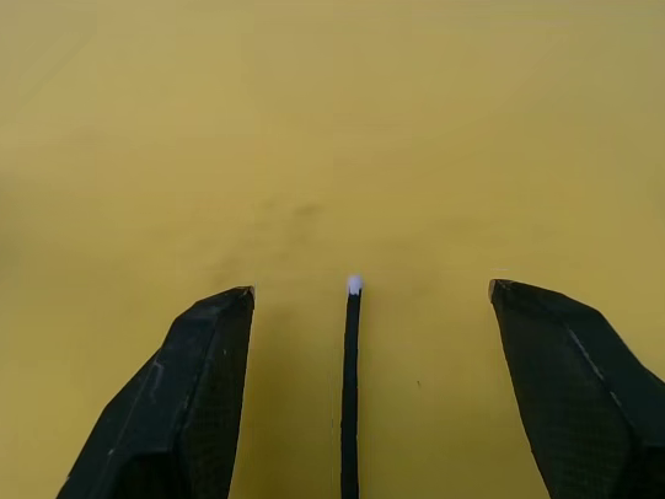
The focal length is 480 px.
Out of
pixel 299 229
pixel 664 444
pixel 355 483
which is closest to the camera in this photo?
pixel 664 444

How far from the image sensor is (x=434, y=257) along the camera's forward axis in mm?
117

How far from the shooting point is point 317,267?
12.1 centimetres

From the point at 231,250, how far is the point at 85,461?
7.3 cm

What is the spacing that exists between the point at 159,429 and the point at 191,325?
0.067 ft

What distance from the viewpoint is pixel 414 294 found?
112 millimetres

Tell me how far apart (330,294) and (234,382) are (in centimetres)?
3.6

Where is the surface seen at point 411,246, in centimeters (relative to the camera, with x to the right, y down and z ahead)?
(2.0, -0.1, 12.1)

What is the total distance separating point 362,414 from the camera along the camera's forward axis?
97mm

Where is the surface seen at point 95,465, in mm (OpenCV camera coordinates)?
(-29, 26, 58)

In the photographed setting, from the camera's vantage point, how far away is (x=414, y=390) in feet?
0.322

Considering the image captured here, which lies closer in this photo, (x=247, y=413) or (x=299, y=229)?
(x=247, y=413)

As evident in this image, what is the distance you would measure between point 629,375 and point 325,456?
55mm

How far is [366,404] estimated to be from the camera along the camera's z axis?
0.322ft

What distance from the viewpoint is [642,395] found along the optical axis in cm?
6.2

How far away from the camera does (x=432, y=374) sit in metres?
0.099

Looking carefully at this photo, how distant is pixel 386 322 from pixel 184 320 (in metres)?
0.047

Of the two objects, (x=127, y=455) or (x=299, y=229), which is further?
(x=299, y=229)

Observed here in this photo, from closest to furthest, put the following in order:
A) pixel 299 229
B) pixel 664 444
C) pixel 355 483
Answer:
pixel 664 444 → pixel 355 483 → pixel 299 229

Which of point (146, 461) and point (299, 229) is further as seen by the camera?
point (299, 229)

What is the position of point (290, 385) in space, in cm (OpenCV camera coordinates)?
(-0.9, 2.9, 10.1)

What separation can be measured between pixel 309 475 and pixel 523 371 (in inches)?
1.73

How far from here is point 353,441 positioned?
93mm
